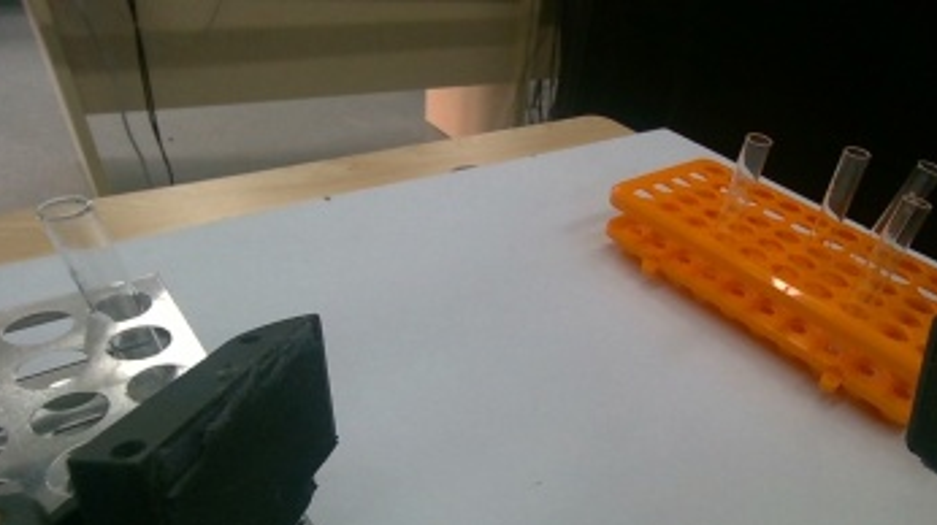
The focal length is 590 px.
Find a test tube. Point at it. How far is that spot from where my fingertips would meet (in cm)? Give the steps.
Where the fingertips would meet: pixel (609, 335), depth ≈ 11.2 cm
Test tube: pixel (69, 217), depth ≈ 18.3 cm
Forward = object depth - fingertip depth = 18.3 - 11.2 = 7.1 cm
Right of the fingertips ≈ -16.3 cm
Down from the fingertips ≈ -3.6 cm
Total distance = √(forward² + right² + down²) = √(7.1² + (-16.3)² + (-3.6)²) = 18.1 cm
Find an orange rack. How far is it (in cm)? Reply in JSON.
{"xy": [770, 263], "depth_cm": 35.6}
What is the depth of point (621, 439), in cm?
29.4
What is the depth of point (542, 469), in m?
0.272
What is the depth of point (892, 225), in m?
0.308
